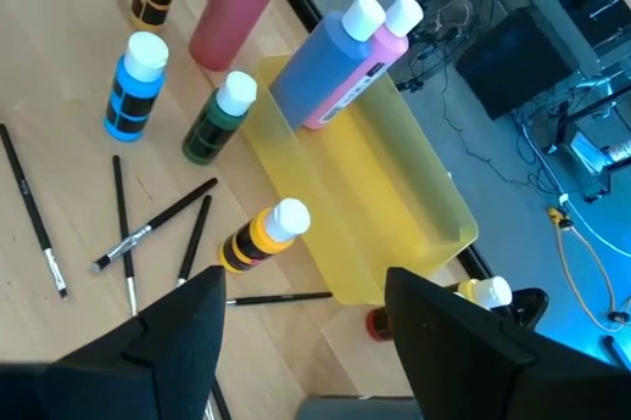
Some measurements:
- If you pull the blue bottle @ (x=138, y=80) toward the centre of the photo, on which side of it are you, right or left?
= right
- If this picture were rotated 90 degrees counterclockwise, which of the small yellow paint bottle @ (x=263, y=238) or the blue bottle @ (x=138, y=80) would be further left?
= the blue bottle
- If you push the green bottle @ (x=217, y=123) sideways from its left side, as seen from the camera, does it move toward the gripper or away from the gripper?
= toward the gripper
